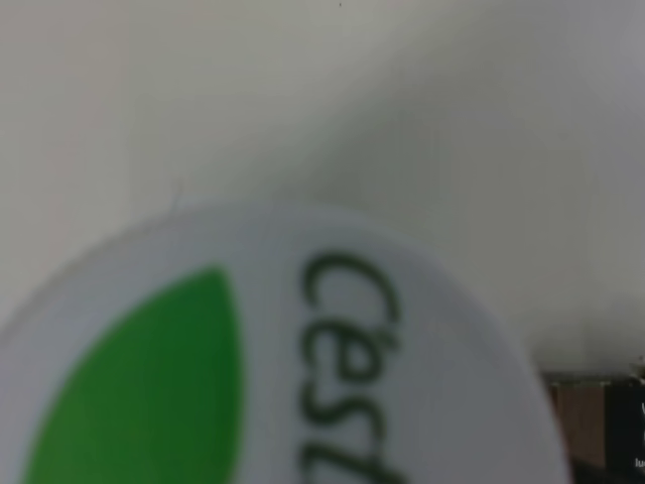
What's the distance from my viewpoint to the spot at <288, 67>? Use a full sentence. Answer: From the viewpoint of this photo, the spot at <288, 67> is 20.2 cm away.
